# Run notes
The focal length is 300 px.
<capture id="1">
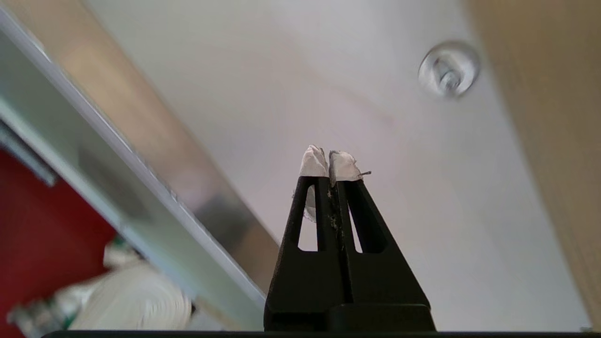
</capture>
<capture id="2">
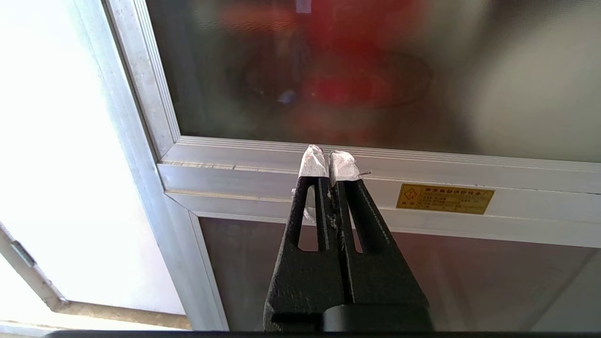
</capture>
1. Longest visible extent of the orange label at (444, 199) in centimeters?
9.7
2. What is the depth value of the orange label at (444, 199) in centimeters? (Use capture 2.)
32.0
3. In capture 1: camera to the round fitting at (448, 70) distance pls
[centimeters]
31.2
